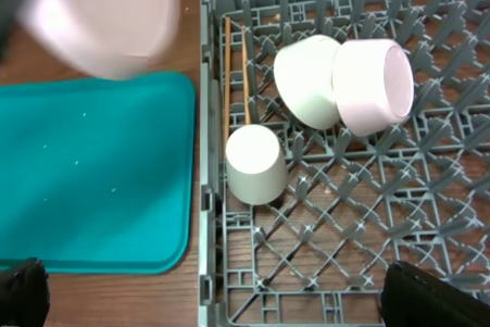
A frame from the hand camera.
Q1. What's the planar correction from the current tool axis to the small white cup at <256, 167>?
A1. right 42 mm, then down 95 mm

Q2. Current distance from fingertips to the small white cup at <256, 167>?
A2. ~269 mm

